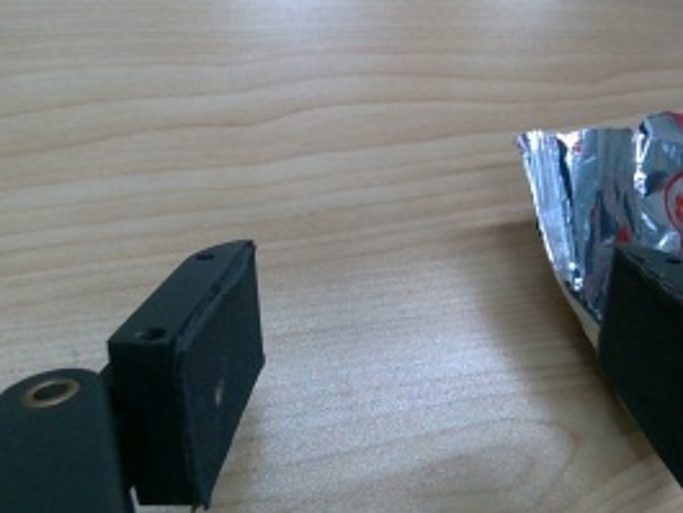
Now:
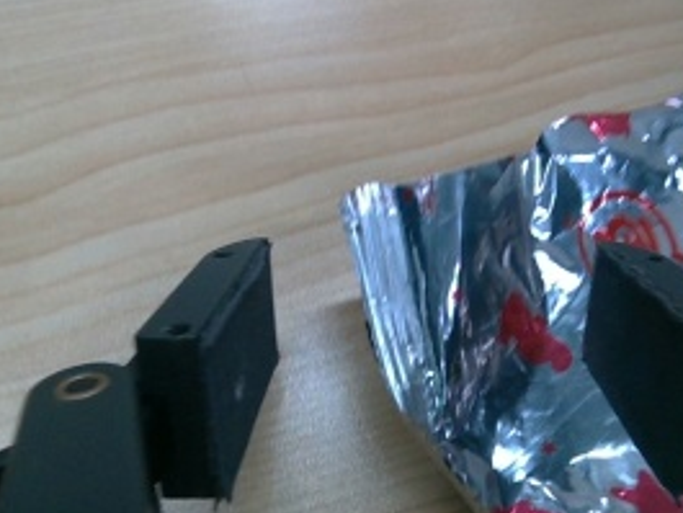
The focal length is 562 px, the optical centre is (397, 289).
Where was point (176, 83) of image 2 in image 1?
[351, 58]
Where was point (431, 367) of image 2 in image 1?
[573, 261]
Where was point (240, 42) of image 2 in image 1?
[396, 35]
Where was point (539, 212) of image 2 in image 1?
[640, 175]
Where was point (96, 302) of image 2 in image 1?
[306, 200]
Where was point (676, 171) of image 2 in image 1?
out of view
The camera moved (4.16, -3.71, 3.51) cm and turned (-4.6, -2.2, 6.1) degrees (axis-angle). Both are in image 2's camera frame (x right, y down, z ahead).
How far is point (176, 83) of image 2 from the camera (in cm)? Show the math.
Same point in image 1: (351, 58)
Lens distortion: small
Without the rotation = (351, 58) rotated by (4.6, 2.2, -6.1) degrees = (344, 10)
Shift in x = 344 - 176 = 168 px
Pixels from centre = 344 - 397 = -53 px
Depth = (focal length · move right - pixels from centre · move ahead) / shift = (562 · 4.16 - (-53) · 3.51) / 168 = (2337.92 - (-186.03)) / 168 = 2523.95 / 168 = 15.0 cm
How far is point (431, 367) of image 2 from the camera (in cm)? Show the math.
Same point in image 1: (573, 261)
Lens distortion: small
Without the rotation = (573, 261) rotated by (4.6, 2.2, -6.1) degrees = (592, 195)
Shift in y = 195 - 367 = -172 px
Pixels from centre = 195 - 289 = -94 px
Depth = (focal length · move down - pixels from centre · move ahead) / shift = (562 · (-3.71) - (-94) · 3.51) / (-172) = (-2085.02 - (-329.94)) / (-172) = -1755.08 / (-172) = 10.2 cm
